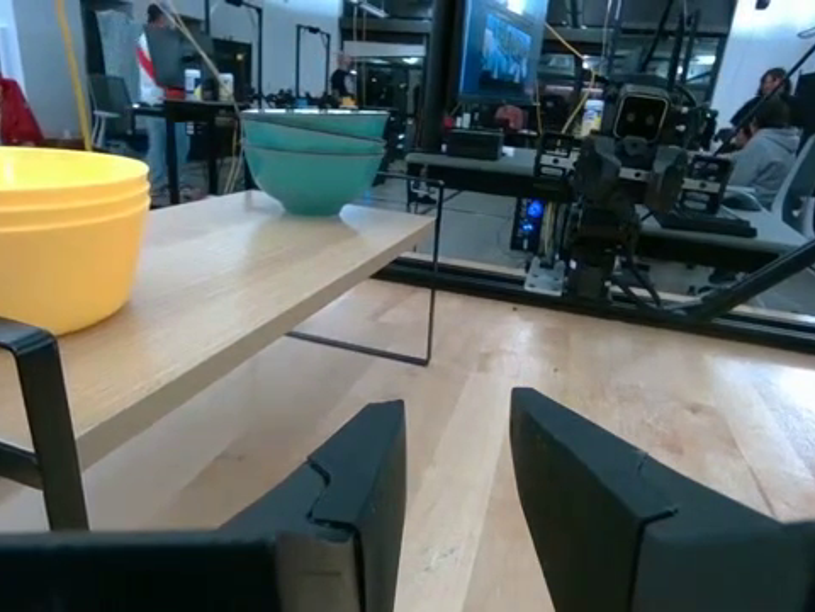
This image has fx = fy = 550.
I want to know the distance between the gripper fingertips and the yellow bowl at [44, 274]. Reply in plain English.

About 173 millimetres straight-line.

